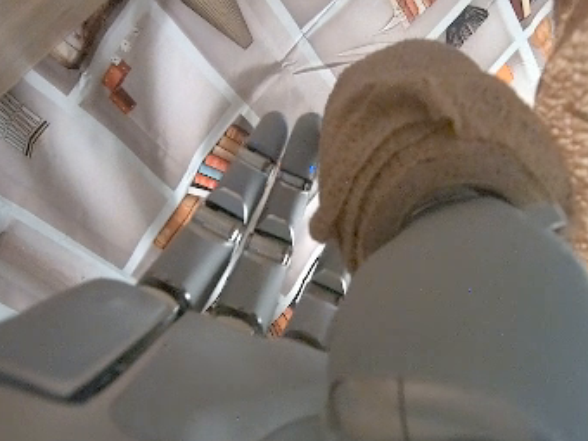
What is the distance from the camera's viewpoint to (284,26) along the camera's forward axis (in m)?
0.683

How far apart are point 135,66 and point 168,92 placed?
0.055 meters

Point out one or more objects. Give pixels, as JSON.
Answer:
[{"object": "wrap", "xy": [464, 125]}]

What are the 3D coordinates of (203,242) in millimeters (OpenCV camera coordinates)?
(-27, 7, 120)

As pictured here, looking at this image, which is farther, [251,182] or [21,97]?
[21,97]

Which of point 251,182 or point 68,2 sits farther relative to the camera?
point 68,2

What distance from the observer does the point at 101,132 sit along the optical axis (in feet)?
2.205

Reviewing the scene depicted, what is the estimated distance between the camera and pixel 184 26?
64.2 cm

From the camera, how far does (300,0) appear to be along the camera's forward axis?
0.672m

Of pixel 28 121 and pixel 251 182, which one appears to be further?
pixel 28 121

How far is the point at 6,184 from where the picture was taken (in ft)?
2.138

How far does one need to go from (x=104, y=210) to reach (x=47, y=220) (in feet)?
0.280

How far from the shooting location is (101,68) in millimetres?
640

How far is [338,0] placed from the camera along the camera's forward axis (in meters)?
0.686

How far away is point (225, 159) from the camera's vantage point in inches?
28.64

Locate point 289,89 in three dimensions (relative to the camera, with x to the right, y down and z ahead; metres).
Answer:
(-0.004, -0.214, 0.708)

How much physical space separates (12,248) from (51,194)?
10.7 cm

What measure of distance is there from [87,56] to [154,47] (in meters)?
0.101
